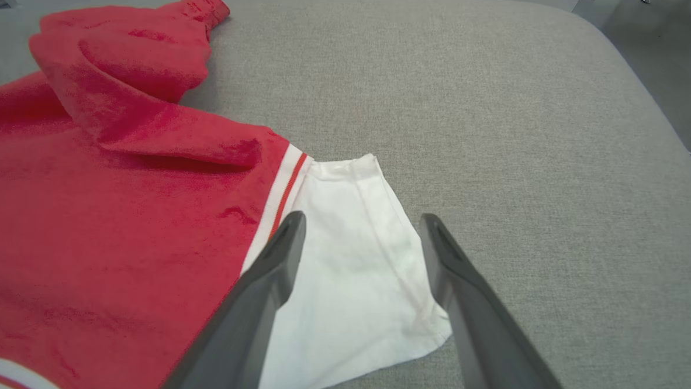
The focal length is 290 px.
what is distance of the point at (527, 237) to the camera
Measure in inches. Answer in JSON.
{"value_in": 7}

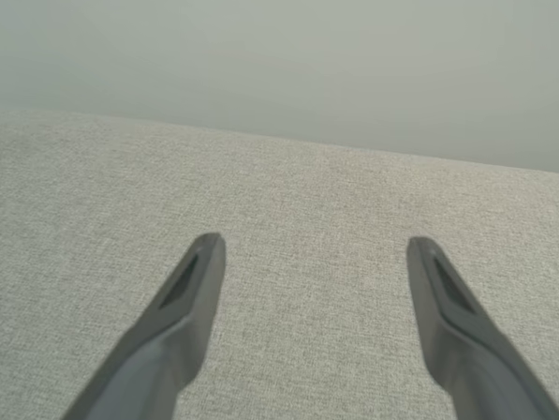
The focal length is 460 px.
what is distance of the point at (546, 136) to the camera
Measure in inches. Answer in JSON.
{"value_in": 24}

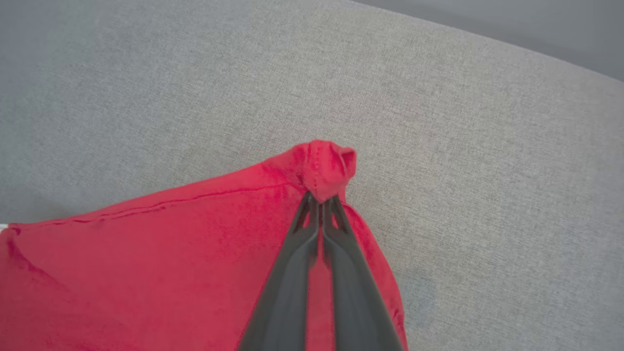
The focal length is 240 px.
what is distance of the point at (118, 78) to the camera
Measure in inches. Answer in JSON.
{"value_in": 10}

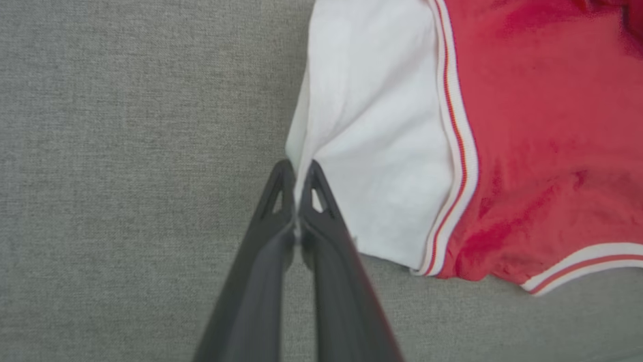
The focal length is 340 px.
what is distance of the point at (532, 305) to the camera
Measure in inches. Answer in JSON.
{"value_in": 8}

